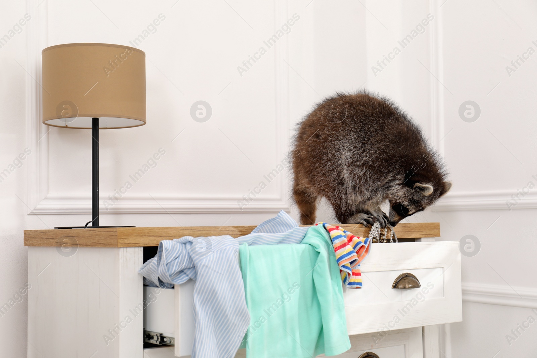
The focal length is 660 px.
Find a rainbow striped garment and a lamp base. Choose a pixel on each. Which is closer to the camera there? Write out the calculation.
Rainbow striped garment: at (348, 254), depth ~ 152.1 cm
Lamp base: at (92, 227), depth ~ 170.2 cm
Compare the depths: 152.1 < 170.2
Answer: rainbow striped garment
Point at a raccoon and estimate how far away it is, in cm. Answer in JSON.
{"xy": [363, 162], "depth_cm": 172.7}
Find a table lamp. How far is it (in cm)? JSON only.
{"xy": [93, 95], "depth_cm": 168.2}
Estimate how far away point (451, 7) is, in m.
2.315
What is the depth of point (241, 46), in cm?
227.9
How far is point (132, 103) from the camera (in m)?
1.750
